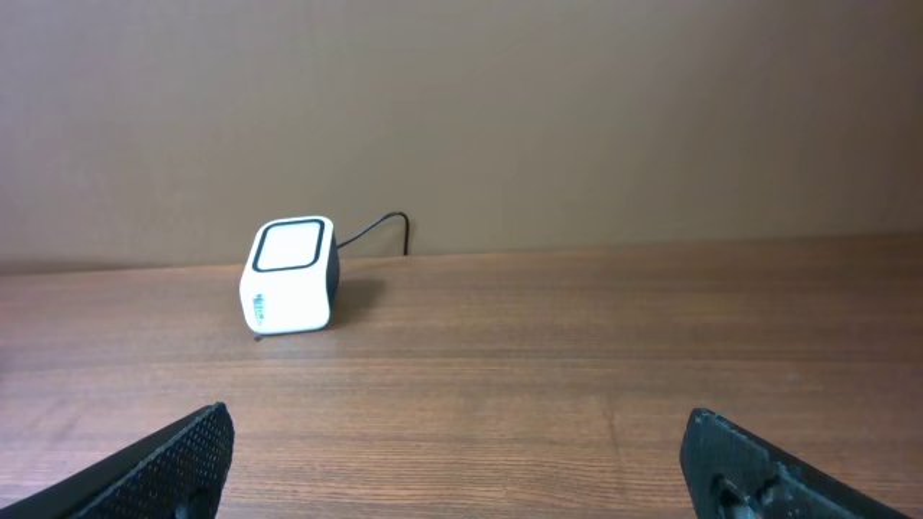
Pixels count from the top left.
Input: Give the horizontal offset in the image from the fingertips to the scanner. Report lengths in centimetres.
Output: 16.8 to the left
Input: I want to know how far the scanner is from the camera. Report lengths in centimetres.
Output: 47.3
